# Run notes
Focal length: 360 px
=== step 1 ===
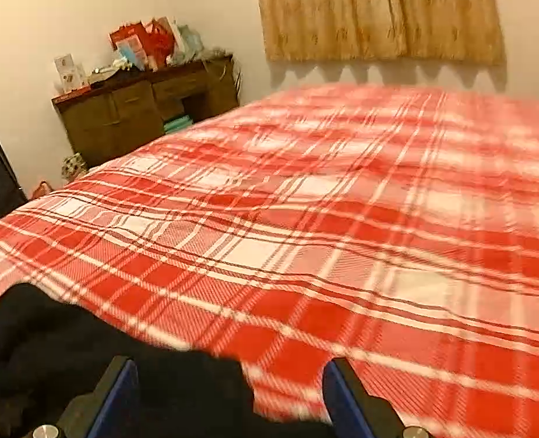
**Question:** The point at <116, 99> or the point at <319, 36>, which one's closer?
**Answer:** point at <116, 99>

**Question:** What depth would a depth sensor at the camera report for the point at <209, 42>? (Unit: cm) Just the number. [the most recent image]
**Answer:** 254

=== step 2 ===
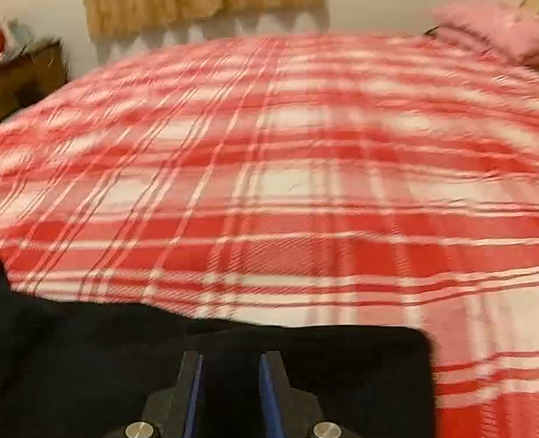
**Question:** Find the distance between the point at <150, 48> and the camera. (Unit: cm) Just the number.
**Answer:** 219

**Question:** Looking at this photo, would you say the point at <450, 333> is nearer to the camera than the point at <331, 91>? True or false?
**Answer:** true

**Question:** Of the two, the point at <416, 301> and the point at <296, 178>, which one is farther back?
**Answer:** point at <296, 178>

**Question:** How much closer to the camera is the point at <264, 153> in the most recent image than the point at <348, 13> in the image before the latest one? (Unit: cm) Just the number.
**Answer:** 154

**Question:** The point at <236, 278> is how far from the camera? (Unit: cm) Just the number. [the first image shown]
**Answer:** 31

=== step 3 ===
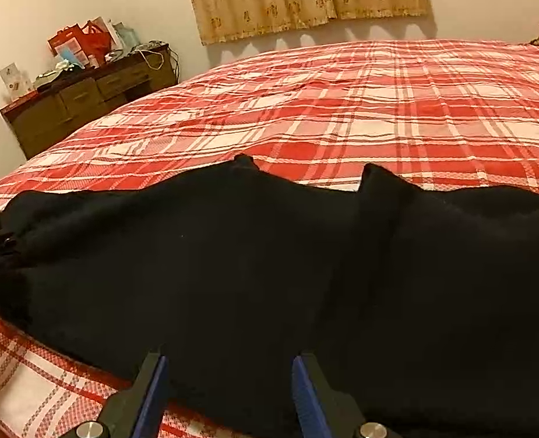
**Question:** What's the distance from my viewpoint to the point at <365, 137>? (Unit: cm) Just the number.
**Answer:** 32

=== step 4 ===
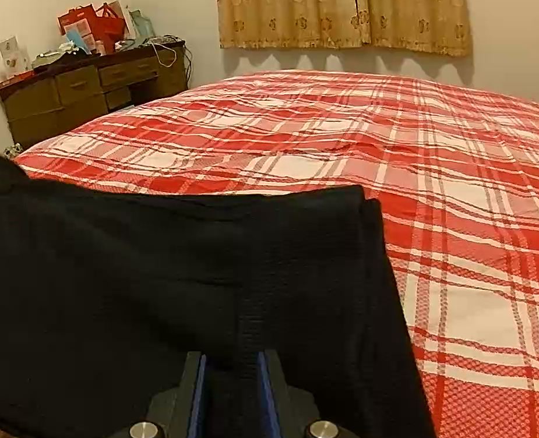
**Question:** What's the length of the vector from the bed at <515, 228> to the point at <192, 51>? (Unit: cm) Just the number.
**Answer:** 252

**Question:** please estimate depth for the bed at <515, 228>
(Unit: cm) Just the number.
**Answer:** 24

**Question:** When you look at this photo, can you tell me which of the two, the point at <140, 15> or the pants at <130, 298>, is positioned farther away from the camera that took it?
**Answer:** point at <140, 15>

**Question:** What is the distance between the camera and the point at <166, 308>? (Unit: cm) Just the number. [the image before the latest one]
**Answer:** 18

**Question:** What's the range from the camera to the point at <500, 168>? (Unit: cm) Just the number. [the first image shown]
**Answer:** 47

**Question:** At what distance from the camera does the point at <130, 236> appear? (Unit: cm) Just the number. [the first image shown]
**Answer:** 40

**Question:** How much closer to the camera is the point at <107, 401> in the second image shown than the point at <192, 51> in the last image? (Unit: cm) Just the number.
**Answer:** 218

